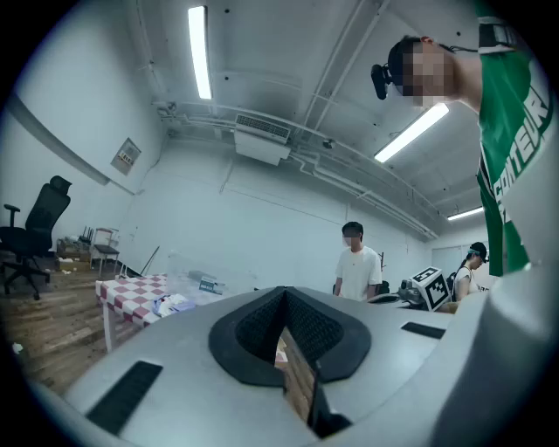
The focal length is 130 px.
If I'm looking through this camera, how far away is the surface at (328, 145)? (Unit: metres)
approx. 1.67 m
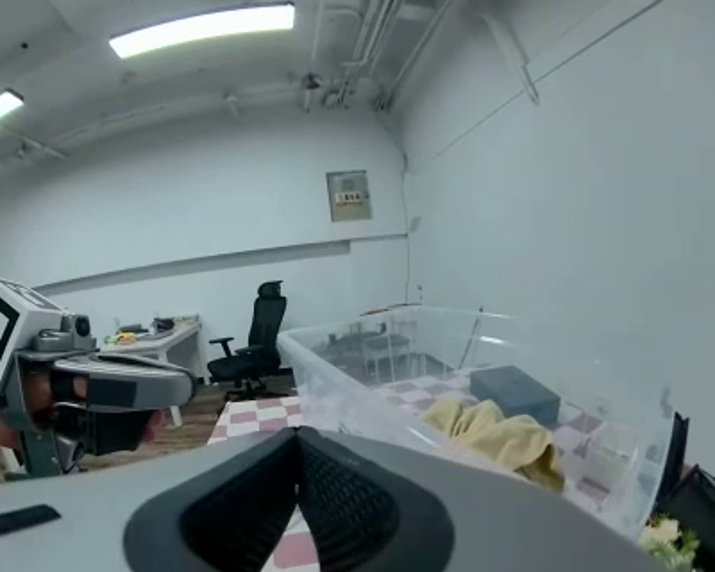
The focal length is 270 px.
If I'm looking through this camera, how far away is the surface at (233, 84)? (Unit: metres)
approx. 2.08 m
